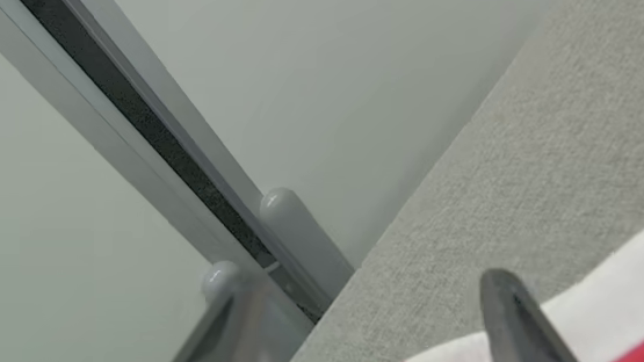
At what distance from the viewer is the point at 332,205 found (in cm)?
52.7

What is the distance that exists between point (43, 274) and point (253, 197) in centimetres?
16.4

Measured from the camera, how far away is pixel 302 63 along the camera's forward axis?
1.601 ft

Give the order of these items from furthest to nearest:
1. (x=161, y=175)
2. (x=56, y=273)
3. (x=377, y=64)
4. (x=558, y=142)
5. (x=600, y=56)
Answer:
(x=377, y=64) > (x=161, y=175) > (x=56, y=273) > (x=600, y=56) > (x=558, y=142)

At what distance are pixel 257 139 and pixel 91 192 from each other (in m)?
0.134

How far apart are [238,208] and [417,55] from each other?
9.24 inches

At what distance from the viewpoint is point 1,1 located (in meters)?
0.355

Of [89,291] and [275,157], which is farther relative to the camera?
[275,157]

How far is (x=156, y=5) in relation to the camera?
0.413 m

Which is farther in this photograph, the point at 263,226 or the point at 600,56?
the point at 263,226

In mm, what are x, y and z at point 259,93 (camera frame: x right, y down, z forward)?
(-48, -68, 468)

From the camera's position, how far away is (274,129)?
0.480 m

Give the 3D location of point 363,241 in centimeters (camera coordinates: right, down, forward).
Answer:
(4.1, 6.0, 55.4)

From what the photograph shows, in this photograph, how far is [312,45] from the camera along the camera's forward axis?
0.491 m

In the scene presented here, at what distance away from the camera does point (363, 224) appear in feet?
1.816

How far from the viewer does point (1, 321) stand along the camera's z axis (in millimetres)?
362

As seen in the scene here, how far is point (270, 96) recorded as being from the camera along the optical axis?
0.475 metres

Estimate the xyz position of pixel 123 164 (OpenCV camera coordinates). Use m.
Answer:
(-0.133, -0.010, 0.403)

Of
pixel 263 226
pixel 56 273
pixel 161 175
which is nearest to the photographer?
pixel 56 273

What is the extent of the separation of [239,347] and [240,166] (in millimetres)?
384

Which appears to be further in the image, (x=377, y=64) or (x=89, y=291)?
(x=377, y=64)

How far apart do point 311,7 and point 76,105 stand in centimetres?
20.2

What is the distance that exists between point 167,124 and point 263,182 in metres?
0.092
